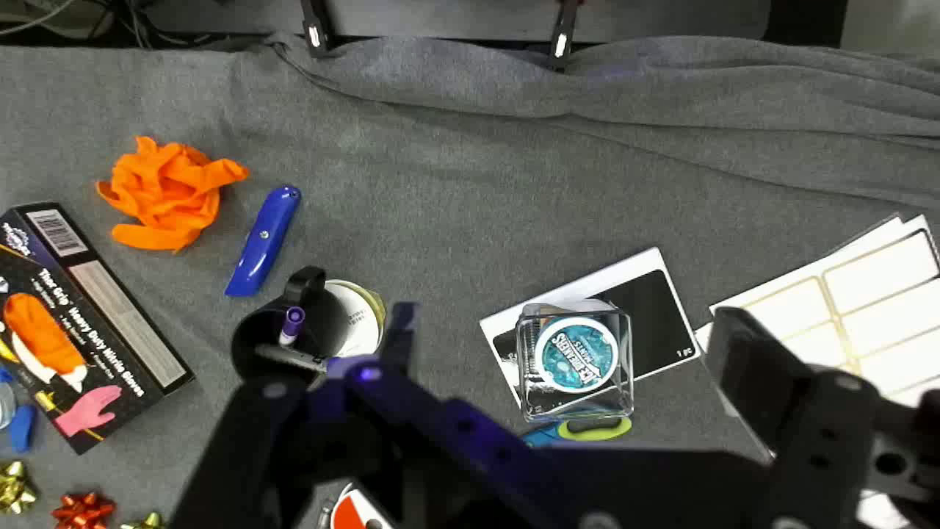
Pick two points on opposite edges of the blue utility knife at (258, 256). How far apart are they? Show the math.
Physical size ≈ 13.4 cm
Endpoints: (241, 297), (288, 186)
Apparent size = √((288 − 241)² + (297 − 186)²) = 121 px
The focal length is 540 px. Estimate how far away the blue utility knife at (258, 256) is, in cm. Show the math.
Distance from the camera = focal length × physical size ÷ apparent size = 540 × 13.4 ÷ 121 = 59.8 cm
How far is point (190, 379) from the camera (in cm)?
61.1
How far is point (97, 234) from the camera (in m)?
0.59
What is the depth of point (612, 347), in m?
0.50
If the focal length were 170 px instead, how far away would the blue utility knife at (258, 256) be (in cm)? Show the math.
Distance from the camera = focal length × physical size ÷ apparent size = 170 × 13.4 ÷ 121 = 18.8 cm
